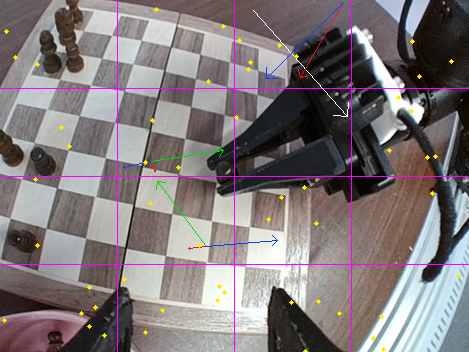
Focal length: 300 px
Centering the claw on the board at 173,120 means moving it 2.4 centimeters to the left and 1.0 centimeters up.
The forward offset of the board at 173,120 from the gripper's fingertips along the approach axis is 16.4 centimeters.
